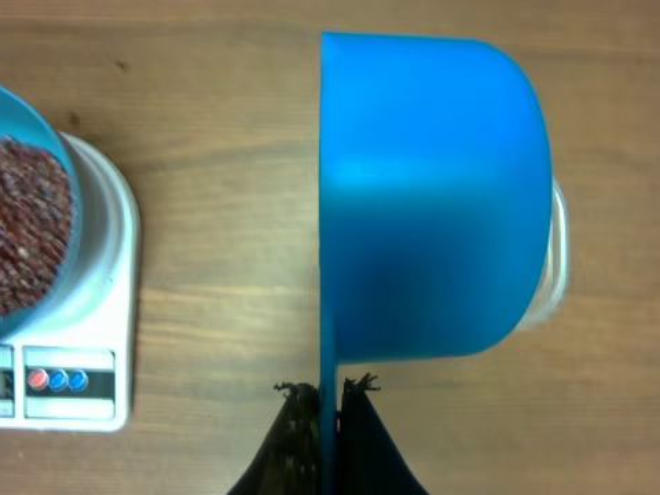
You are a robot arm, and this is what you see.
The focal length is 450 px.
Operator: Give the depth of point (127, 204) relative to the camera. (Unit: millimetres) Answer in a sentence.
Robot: Point (127, 204) lies at roughly 334 millimeters from the camera.
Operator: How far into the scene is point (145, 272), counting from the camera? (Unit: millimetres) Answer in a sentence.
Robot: The z-distance from the camera to point (145, 272) is 354 millimeters.
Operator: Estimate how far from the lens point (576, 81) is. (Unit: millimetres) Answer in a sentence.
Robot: The estimated depth of point (576, 81) from the camera is 367 millimeters.
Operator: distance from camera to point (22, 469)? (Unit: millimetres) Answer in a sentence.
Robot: The camera sees point (22, 469) at a depth of 346 millimeters.
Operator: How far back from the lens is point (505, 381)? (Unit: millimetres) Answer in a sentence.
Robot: Measured from the camera, point (505, 381) is 354 millimeters away.
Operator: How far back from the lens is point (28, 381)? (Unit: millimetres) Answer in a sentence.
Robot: The camera is separated from point (28, 381) by 331 millimeters.
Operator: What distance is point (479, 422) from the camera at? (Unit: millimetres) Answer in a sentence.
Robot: The distance between the lens and point (479, 422) is 353 millimeters.
